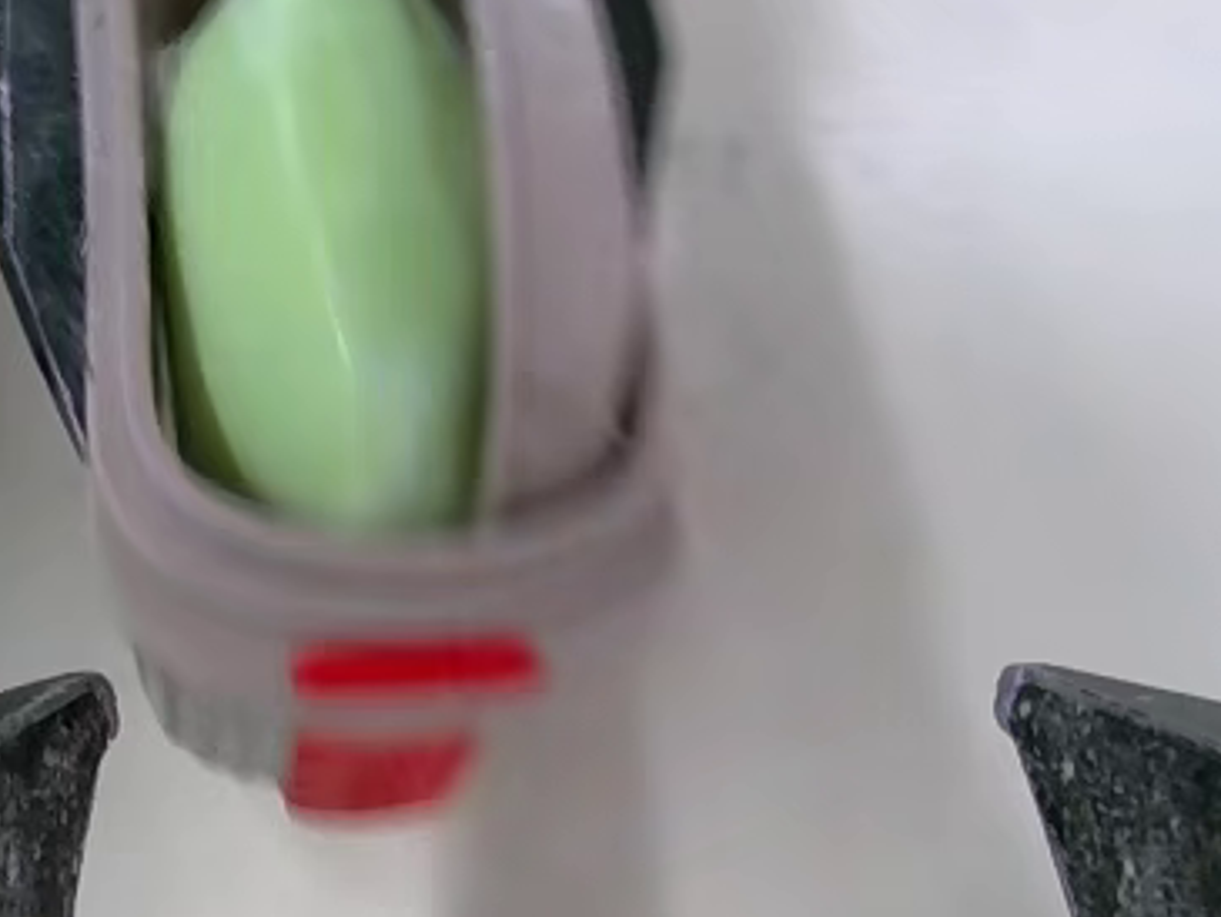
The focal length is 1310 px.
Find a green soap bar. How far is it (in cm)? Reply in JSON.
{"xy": [322, 162], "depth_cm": 8.9}
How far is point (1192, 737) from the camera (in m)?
0.08
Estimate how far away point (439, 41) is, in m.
0.10
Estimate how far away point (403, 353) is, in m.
0.09
